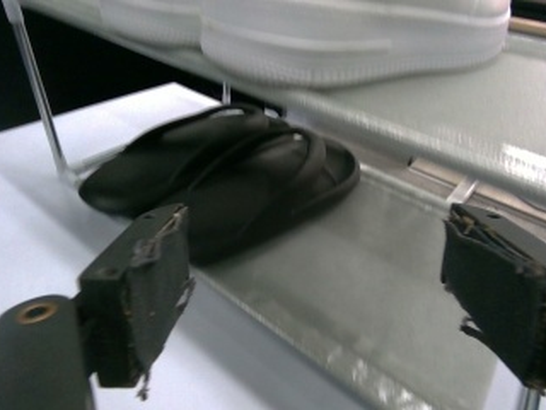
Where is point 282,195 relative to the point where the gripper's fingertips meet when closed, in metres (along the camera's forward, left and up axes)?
(0.234, 0.003, 0.015)

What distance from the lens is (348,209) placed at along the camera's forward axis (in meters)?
0.406

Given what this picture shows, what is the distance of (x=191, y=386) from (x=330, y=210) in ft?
0.730

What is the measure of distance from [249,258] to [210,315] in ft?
0.215

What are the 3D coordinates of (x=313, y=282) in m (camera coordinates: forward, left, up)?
(0.323, -0.035, -0.068)

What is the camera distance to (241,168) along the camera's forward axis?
394 mm

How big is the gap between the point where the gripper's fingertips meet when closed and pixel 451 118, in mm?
104

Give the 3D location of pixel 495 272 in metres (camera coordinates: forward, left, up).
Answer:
(0.077, -0.048, -0.014)

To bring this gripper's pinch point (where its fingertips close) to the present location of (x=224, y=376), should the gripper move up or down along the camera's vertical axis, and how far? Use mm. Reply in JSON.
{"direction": "down", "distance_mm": 113}

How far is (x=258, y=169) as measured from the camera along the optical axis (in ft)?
1.303

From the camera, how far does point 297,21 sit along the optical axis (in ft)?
0.541

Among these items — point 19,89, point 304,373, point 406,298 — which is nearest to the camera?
point 304,373

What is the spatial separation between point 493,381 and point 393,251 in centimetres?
13.4

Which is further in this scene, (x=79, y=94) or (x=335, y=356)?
(x=79, y=94)

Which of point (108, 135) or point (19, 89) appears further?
point (19, 89)

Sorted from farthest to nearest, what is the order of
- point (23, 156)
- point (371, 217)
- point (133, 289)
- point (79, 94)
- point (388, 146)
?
point (79, 94) → point (23, 156) → point (371, 217) → point (388, 146) → point (133, 289)

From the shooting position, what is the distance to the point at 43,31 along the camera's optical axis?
1.014 m

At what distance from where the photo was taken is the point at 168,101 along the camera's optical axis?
23.66 inches

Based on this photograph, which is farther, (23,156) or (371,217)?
(23,156)

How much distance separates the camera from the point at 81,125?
0.523 m

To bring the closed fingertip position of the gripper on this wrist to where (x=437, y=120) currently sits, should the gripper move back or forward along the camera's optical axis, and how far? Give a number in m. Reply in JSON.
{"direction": "forward", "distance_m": 0.054}

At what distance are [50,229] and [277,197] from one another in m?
0.219

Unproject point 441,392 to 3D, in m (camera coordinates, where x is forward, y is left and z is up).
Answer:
(0.252, -0.117, -0.130)

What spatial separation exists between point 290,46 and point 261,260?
0.211 meters

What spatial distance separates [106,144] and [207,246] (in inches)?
10.36

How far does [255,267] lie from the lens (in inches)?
13.08

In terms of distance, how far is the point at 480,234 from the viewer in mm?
84
